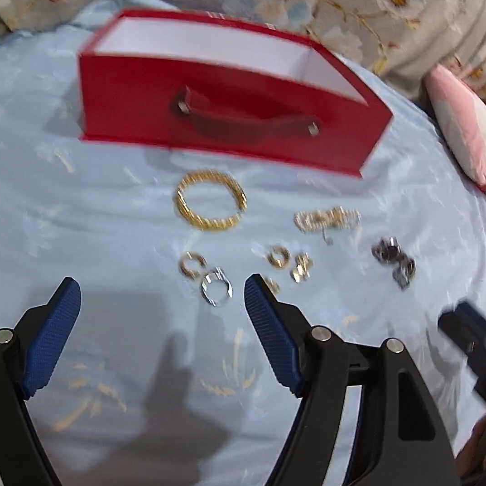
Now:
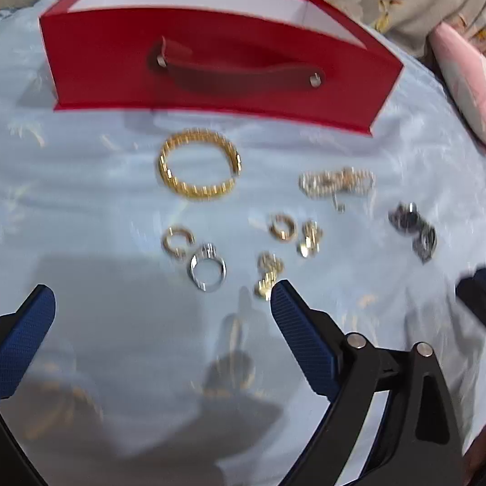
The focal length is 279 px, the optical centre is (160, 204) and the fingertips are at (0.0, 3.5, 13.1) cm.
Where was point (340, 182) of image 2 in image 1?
[330, 219]
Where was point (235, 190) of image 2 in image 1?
[240, 224]
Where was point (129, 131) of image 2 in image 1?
[149, 166]
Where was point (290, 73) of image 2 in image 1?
[292, 123]
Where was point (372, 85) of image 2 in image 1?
[363, 134]
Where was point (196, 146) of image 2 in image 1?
[208, 184]
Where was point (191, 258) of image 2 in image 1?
[204, 279]
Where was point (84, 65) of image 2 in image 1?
[114, 104]
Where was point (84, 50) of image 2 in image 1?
[115, 90]
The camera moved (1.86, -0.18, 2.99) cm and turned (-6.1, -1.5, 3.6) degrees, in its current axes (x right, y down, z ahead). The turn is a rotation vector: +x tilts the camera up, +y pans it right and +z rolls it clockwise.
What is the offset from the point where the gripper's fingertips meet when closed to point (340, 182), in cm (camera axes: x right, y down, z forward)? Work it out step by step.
Same point in image 1: (330, 219)
Lens distortion: too large to triangulate
Estimated depth ≈ 18.0 cm
Right of the camera ≈ 13.7 cm
Down from the camera ≈ -1.7 cm
From the fingertips = (right, down, depth) − fingertips = (13.7, -1.7, 18.0) − (0.0, 3.5, 13.1) = (13.7, -5.2, 4.9) cm
Between the fingers? no
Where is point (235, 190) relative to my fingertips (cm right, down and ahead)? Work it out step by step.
Same point in image 1: (240, 224)
Lens distortion: too large to triangulate
Estimated depth ≈ 18.2 cm
Right of the camera = (x − centre x) × depth / focal length = (235 − 160) × 18.2 / 279 = 4.9 cm
Down from the camera = (y − centre y) × depth / focal length = (190 − 204) × 18.2 / 279 = -0.9 cm
From the fingertips = (right, down, depth) − fingertips = (4.9, -0.9, 18.2) − (0.0, 3.5, 13.1) = (4.9, -4.4, 5.1) cm
Between the fingers? no
